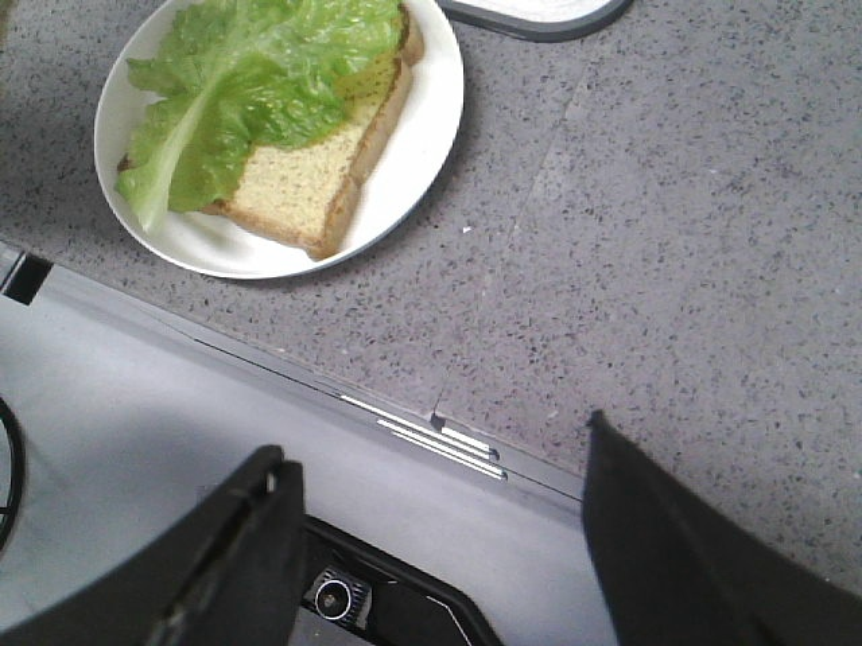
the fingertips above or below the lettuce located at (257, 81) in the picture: below
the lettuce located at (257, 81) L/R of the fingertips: left
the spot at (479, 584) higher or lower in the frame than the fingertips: lower
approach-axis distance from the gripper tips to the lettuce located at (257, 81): 0.225m
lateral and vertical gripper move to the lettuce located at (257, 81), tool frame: left: 0.082m and up: 0.061m
